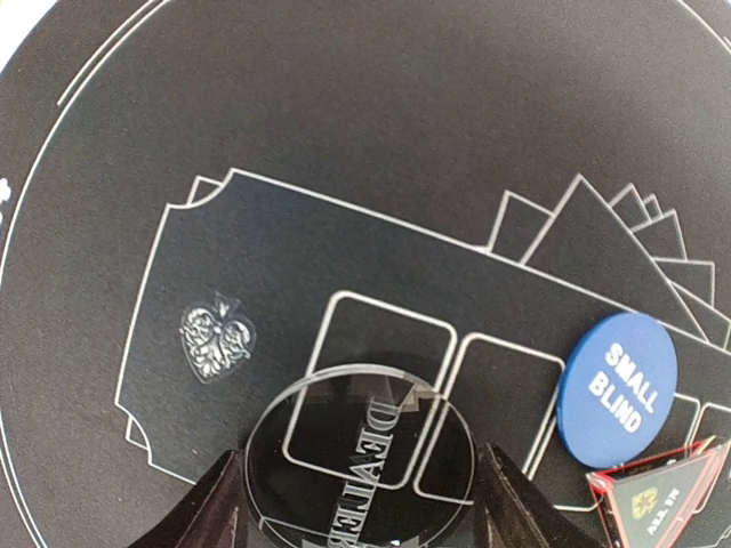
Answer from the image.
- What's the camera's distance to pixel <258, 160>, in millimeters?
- about 98 mm
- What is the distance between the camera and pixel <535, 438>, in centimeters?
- about 9.8 cm
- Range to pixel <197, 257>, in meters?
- about 0.097 m
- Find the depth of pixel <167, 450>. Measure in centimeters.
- about 9.5 cm
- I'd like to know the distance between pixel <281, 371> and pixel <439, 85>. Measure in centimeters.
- about 8.8 cm
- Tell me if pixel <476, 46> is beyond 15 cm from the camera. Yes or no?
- no
